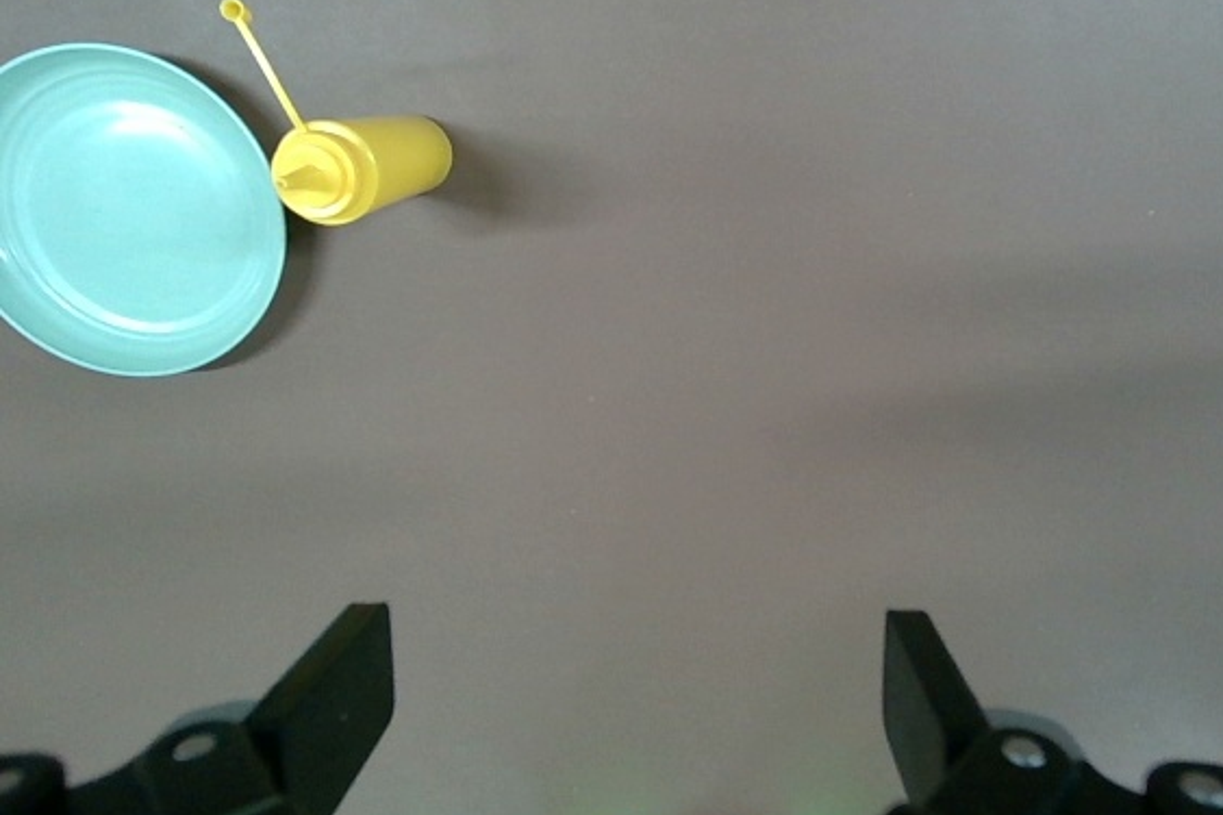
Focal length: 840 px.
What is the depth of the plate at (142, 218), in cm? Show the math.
True span ≈ 19.5 cm
Opposite edges: (143, 53), (143, 374)
Span in pixels = 374 - 53 = 321 px
Depth = focal length * true span / span in pixels = 840 * 19.5 / 321 = 51.0 cm
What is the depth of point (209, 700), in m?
0.609
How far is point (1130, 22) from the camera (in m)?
0.504
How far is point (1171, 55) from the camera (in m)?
0.509
